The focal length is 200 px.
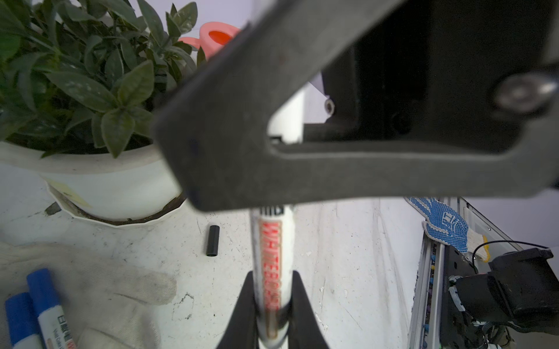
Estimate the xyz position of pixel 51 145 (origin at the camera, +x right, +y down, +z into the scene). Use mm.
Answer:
(-130, -14, 114)

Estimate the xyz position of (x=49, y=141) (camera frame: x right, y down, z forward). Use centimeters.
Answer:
(-13.1, -1.6, 11.4)

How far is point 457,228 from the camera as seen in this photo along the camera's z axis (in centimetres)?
46.3

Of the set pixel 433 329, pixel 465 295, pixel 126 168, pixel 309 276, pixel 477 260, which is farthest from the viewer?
pixel 477 260

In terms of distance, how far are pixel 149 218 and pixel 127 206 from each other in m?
0.047

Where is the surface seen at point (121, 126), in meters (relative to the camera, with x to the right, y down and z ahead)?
(-0.074, -0.021, 0.096)

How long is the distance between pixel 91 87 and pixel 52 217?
20.4cm

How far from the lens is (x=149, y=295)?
0.671ft

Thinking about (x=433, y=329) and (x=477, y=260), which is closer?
(x=433, y=329)

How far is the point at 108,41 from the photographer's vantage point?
0.125 m

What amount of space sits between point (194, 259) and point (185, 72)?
0.638ft

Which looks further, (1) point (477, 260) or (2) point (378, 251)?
(1) point (477, 260)

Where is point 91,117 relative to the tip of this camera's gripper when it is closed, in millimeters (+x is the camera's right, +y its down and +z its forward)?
(-98, -78, 12)

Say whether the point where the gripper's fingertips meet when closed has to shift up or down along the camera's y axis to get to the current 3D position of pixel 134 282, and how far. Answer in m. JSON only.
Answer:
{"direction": "down", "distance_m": 0.057}

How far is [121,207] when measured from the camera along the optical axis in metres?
0.196

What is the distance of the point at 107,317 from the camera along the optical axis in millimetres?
183

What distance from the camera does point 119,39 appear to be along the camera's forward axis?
0.415 feet

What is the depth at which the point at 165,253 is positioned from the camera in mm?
231

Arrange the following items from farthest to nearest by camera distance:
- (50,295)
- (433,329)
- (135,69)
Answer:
(433,329) > (50,295) > (135,69)

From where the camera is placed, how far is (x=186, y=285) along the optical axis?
0.731ft

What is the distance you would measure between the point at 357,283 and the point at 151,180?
31.2 cm

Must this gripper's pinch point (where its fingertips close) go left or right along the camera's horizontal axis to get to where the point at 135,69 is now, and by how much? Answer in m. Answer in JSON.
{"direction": "left", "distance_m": 0.065}

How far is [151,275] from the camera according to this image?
21.4 cm

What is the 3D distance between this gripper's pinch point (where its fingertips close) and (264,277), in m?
0.043

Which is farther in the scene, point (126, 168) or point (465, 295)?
point (465, 295)

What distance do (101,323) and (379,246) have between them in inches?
15.44

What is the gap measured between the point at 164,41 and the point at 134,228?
19.5cm
